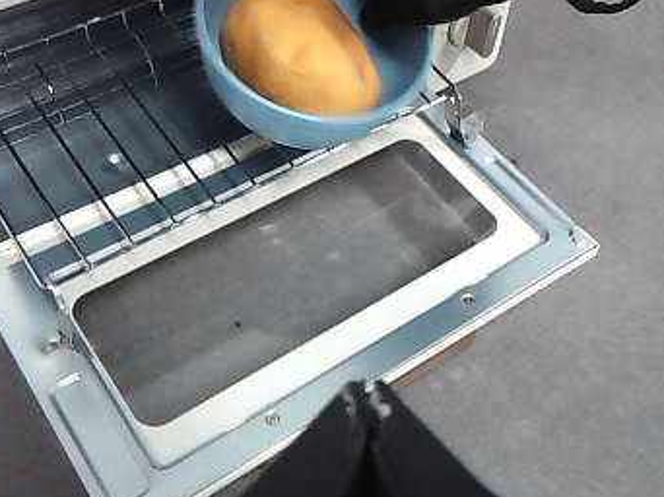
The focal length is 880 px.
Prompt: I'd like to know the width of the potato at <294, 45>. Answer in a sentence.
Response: To grasp the potato at <294, 45>, the gripper must open about 8.8 centimeters.

